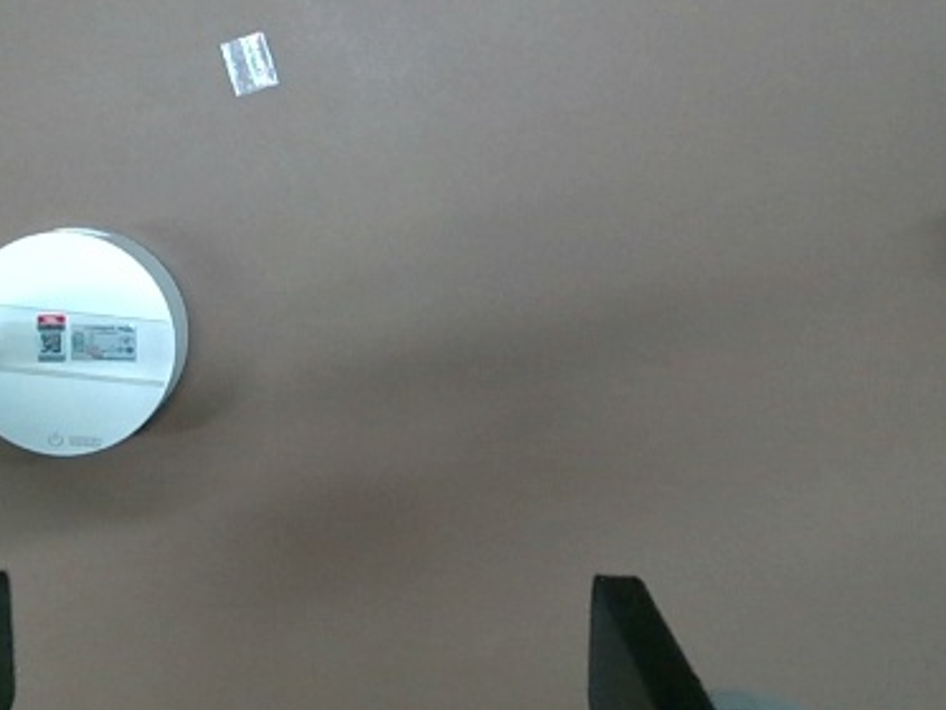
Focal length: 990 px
**Question:** In image terms, is the small paper scrap at (x=249, y=64) left of the end effector?
**Answer:** Yes

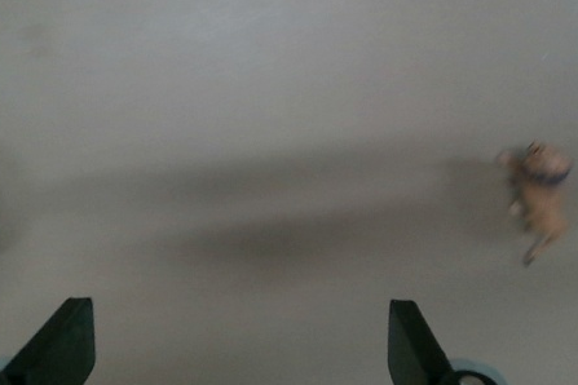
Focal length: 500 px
**Question:** In image terms, is the lion statue at (x=542, y=194) left of the end effector?
**Answer:** No

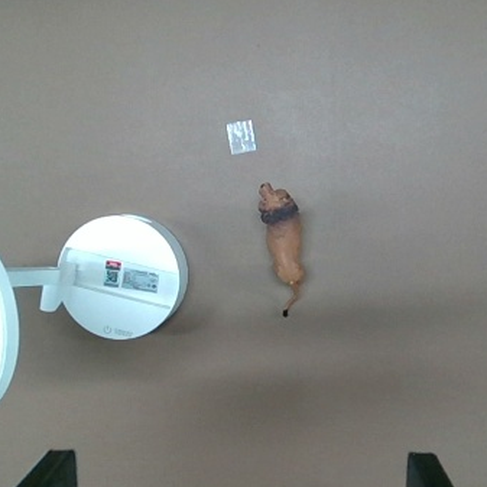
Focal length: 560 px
**Question:** In image terms, is the small pale scrap at (x=242, y=138) left of the end effector?
**Answer:** Yes

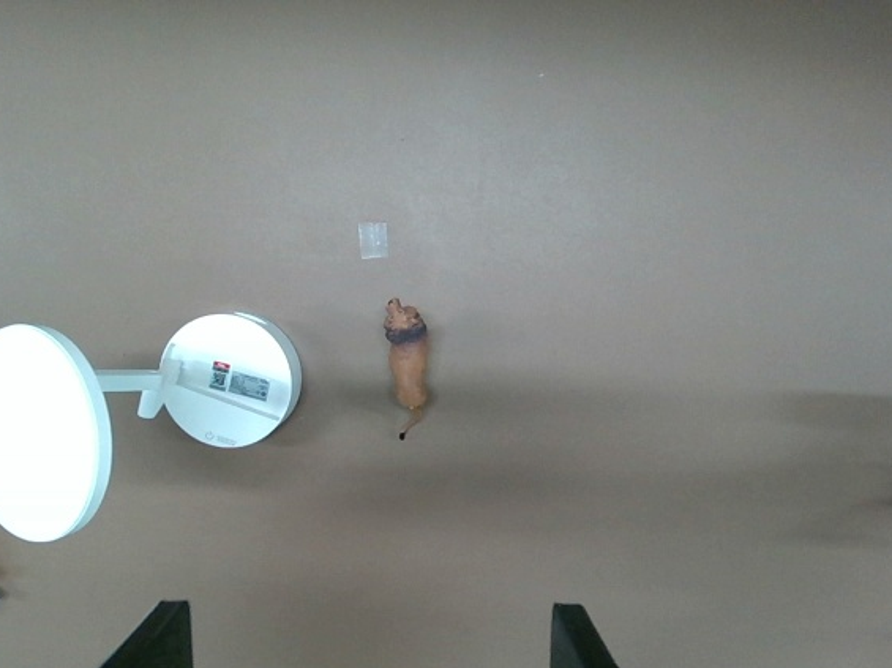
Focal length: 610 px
**Question:** In image terms, is the disc at (x=38, y=430) left of the end effector?
**Answer:** Yes

